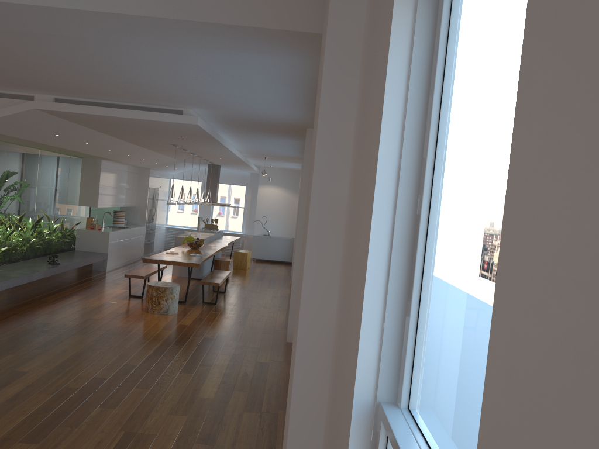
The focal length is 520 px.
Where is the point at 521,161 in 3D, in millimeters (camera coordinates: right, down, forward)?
(176, -50, 411)

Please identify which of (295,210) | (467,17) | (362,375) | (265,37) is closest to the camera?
(467,17)

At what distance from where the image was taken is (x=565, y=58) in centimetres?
36

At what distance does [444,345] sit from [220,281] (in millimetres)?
7635

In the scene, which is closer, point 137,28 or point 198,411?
point 137,28

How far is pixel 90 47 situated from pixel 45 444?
107 inches

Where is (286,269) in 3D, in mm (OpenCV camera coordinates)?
(-328, 1184, 13546)

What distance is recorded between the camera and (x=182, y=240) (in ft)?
35.5

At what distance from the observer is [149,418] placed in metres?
4.02

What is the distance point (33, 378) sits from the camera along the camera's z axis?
460cm

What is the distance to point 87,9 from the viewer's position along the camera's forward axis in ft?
8.44

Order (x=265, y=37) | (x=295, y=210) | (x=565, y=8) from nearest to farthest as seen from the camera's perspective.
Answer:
(x=565, y=8) → (x=265, y=37) → (x=295, y=210)

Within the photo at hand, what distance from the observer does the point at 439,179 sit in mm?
1076

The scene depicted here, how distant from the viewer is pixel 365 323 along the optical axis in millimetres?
1185

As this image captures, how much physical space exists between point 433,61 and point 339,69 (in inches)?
26.0

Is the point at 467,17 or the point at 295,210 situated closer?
the point at 467,17

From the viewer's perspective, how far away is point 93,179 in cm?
1054

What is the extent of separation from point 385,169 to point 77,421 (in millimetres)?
3627

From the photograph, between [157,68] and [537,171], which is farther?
[157,68]

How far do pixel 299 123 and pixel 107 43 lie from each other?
9.63 ft

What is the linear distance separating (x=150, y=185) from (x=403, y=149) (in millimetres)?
12810

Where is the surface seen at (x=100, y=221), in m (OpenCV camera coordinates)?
(-4.56, -0.06, 11.90)

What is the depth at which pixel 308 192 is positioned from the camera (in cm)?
221
